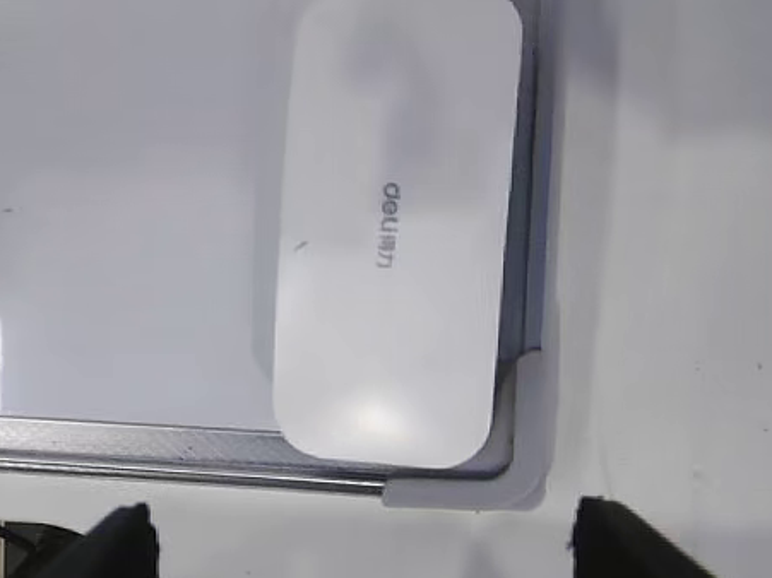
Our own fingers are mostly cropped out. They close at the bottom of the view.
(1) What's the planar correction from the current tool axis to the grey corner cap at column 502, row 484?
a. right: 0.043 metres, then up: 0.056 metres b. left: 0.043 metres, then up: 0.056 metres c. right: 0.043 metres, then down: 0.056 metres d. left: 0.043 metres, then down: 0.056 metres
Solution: c. right: 0.043 metres, then down: 0.056 metres
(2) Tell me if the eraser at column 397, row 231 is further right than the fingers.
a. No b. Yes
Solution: b. Yes
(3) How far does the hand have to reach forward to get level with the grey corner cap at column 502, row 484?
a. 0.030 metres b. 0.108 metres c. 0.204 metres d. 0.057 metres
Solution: b. 0.108 metres
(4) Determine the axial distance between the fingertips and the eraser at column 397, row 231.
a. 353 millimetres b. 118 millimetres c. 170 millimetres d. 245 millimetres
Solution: b. 118 millimetres
